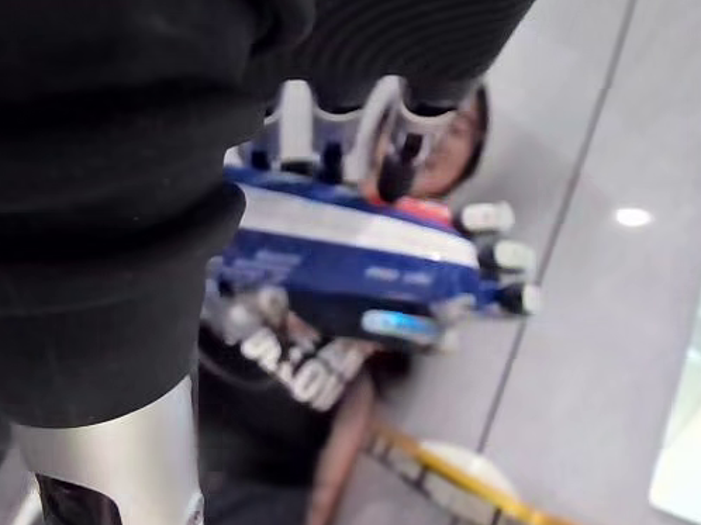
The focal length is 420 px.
Which is at less depth: the surface at (328, 68) or the surface at (584, 373)?
=> surface at (328, 68)
Between the surface at (68, 399) and the surface at (189, 453), what's the distance (centimetres)? Leave out the unit.
=> 5.1
Work out how far the surface at (6, 397) is from the camera's viewpoint. Measure in centimetres. Leave out the unit.
=> 9.6
between the surface at (590, 263) and the surface at (189, 453) which is further from camera
=> surface at (590, 263)
Is the surface at (677, 100) more in the foreground than the surface at (68, 399)? Write 1 for yes and 0 for no.
=> 0
